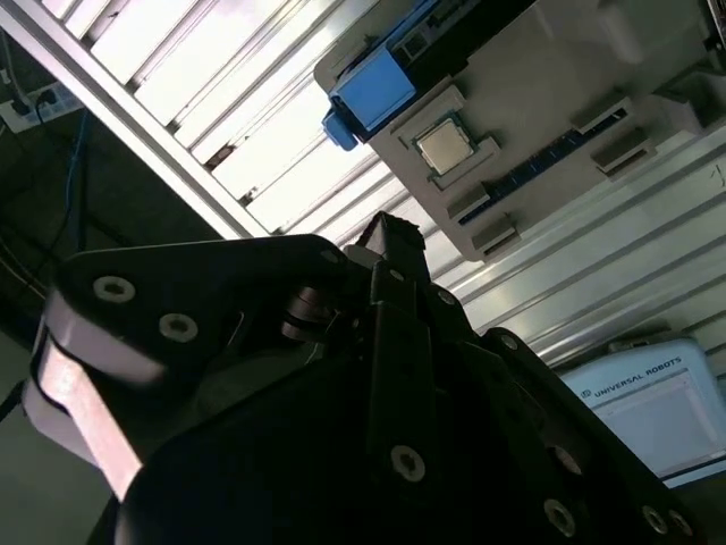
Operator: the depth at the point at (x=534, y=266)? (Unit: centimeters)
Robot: 40.5 centimeters
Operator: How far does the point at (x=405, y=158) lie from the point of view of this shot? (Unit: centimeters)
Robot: 35.0 centimeters
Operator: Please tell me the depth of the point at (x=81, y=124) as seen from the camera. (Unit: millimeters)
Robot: 1173 millimeters
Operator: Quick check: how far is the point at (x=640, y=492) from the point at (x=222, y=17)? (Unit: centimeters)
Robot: 35.4 centimeters
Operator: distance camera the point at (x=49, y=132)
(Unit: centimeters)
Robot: 118.8 centimeters
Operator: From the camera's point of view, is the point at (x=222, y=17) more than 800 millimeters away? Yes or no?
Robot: no
